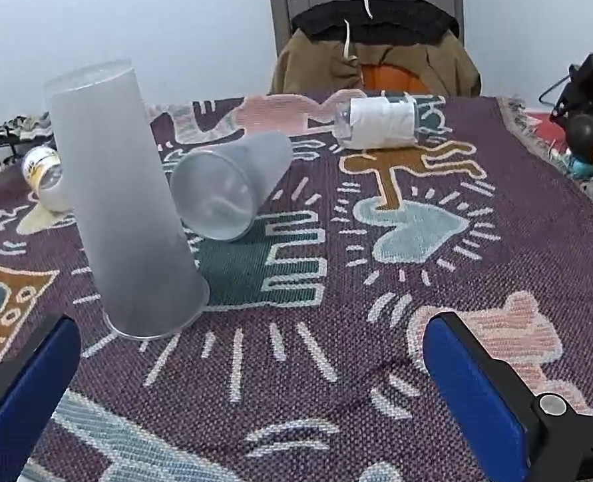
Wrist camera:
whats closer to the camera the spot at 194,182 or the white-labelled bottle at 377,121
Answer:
spot at 194,182
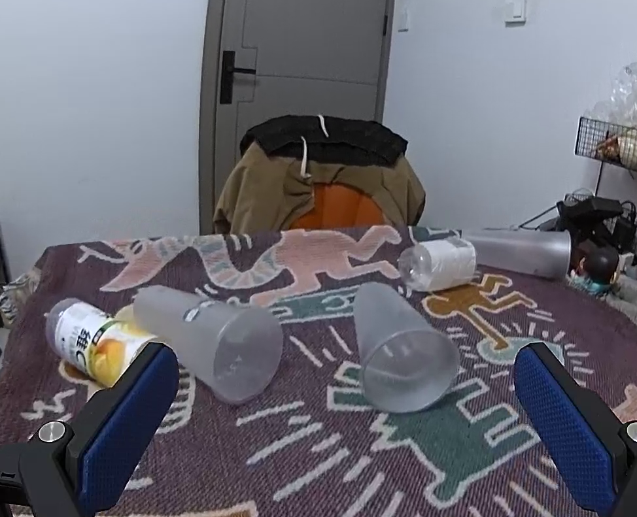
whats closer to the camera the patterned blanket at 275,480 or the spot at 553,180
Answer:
patterned blanket at 275,480
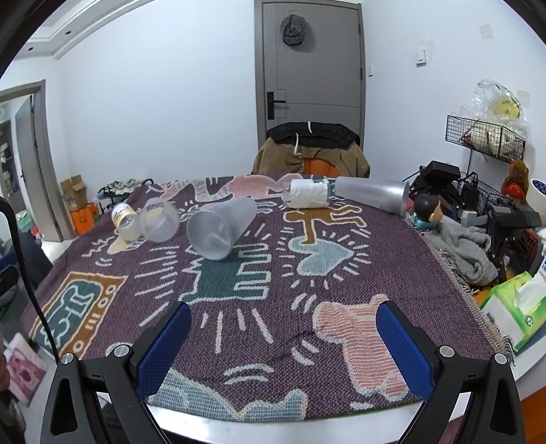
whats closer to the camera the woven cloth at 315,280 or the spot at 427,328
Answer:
spot at 427,328
